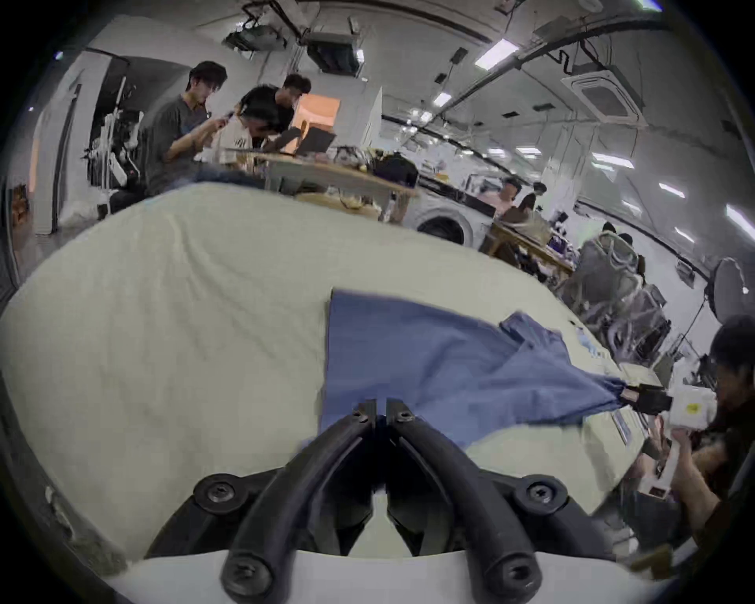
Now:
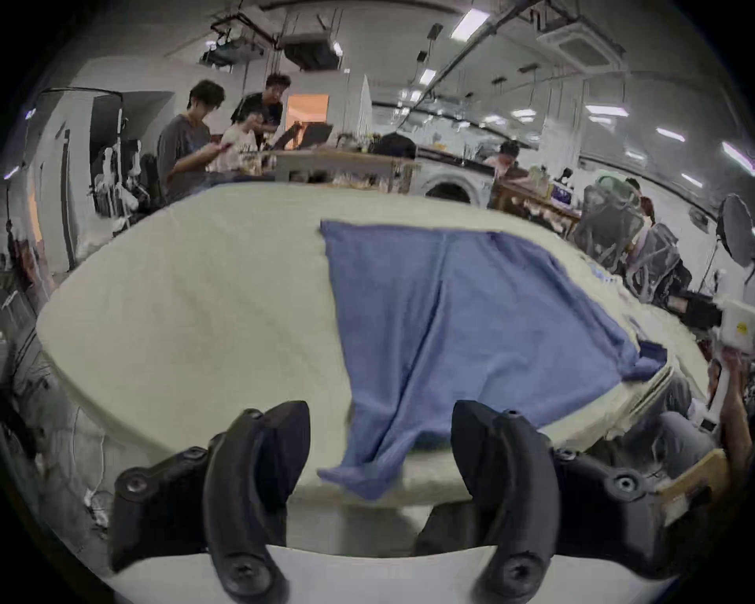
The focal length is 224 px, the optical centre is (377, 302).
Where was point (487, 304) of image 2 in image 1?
[471, 430]
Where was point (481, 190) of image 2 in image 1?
[477, 231]
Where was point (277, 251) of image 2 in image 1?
[227, 322]
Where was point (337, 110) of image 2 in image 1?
[346, 118]
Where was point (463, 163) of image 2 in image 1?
[464, 199]
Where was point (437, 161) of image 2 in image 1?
[437, 193]
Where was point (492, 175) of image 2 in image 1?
[491, 216]
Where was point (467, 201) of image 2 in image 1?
[461, 242]
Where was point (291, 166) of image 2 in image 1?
[285, 173]
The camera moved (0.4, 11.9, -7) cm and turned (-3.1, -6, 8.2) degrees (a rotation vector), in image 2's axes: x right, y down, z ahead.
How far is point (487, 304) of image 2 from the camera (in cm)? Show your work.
Same point in image 1: (471, 430)
Lens distortion: too large to triangulate
Depth by eye ≈ 28.8 cm
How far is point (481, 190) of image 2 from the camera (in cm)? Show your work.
Same point in image 1: (477, 231)
Lens distortion: too large to triangulate
Depth by eye ≈ 132.0 cm
